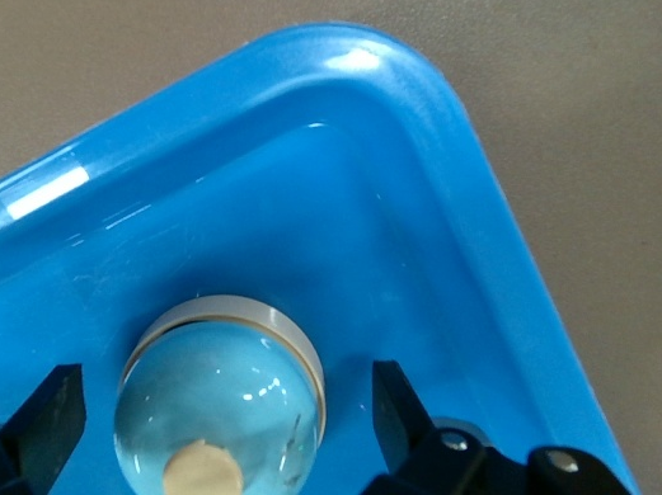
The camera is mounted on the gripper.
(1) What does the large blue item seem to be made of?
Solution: Shiny plastic
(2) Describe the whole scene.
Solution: A glossy blue tray with a rounded corner rests on a plain brownish-grey surface. In it is a round, shiny, see-through-looking dome with a pale rim and a beige patch, cut off by the bottom edge of the photo. Black gripper fingers are on either side of the dome.
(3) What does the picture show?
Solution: A shiny, rounded dome with a pale rim sits in a blue tray between two black gripper fingers.
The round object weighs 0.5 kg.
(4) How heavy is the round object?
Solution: 0.5 kg
